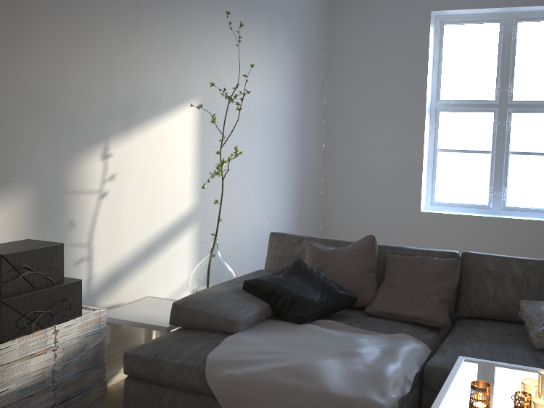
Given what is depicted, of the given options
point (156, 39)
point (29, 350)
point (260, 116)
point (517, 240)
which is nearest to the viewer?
point (29, 350)

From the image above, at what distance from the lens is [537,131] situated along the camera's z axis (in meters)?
5.34

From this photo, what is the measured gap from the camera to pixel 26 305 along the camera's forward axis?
2.49 meters

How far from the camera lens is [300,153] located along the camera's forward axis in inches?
214

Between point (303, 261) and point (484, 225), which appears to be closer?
point (303, 261)

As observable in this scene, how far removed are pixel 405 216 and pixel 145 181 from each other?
9.25 ft

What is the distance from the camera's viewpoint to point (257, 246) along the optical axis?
482 centimetres

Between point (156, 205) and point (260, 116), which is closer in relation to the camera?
point (156, 205)

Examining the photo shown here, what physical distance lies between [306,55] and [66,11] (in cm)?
280

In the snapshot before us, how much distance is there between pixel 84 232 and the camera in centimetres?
312

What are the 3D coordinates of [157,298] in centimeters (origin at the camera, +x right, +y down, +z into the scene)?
(-61, 51, 345)

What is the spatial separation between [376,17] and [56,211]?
3655 millimetres

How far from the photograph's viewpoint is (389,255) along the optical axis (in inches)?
131

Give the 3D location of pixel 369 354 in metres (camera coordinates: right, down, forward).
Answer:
(0.38, 0.59, 2.51)

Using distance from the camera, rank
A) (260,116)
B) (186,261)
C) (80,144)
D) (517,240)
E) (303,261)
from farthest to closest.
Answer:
1. (517,240)
2. (260,116)
3. (186,261)
4. (303,261)
5. (80,144)

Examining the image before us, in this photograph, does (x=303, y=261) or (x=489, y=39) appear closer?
(x=303, y=261)

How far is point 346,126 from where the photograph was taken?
580 cm

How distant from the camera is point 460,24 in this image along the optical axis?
5533 millimetres

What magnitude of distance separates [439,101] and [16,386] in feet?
14.2

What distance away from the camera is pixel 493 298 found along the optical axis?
10.2ft

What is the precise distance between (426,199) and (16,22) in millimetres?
3976

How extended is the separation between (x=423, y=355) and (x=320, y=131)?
3.45 meters

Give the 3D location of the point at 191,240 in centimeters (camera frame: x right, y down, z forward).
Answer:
(-49, 22, 398)
